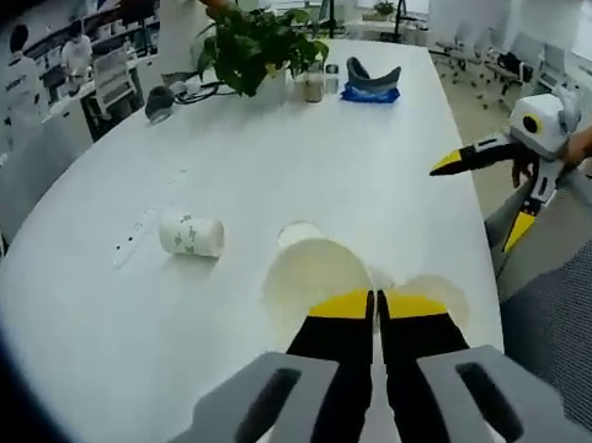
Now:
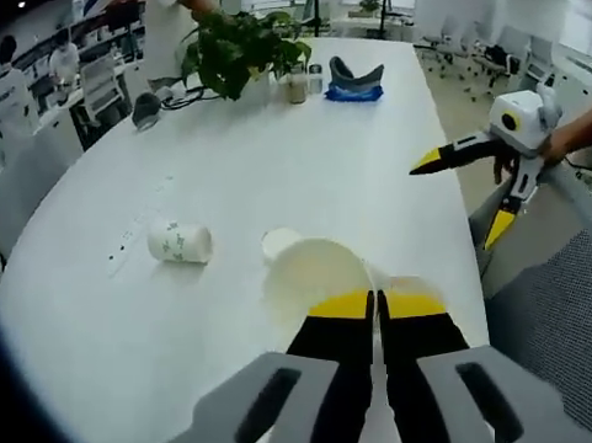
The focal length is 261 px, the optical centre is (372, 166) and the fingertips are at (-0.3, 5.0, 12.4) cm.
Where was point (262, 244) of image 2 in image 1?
[278, 240]
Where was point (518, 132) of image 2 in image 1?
[539, 135]
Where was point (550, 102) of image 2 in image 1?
[571, 106]
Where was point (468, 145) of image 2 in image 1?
[488, 148]
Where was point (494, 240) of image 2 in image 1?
[514, 242]
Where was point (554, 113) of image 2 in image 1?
[574, 117]
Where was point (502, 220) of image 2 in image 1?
[523, 223]
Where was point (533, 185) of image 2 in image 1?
[552, 188]
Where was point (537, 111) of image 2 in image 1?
[557, 114]
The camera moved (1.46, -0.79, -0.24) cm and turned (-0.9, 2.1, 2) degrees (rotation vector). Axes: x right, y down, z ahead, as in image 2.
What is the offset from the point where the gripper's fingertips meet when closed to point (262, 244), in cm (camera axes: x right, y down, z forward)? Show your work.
Match in image 1: (278, 240)
Lens distortion: too large to triangulate
Estimated depth ≈ 26.3 cm
Right of the camera ≈ -12.2 cm
Down from the camera ≈ 8.7 cm
Offset = (right, down, depth) − fingertips = (-12.2, 8.7, 26.3) − (-0.3, 5.0, 12.4) = (-11.9, 3.7, 13.9) cm
Between the fingers? no
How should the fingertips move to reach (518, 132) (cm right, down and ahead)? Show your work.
Match in image 1: (539, 135)
Lens distortion: too large to triangulate
Estimated depth ≈ 27.3 cm
Right of the camera ≈ 17.4 cm
Down from the camera ≈ -4.1 cm
Offset = (right, down, depth) − fingertips = (17.4, -4.1, 27.3) − (-0.3, 5.0, 12.4) = (17.7, -9.1, 14.9) cm
Between the fingers? no
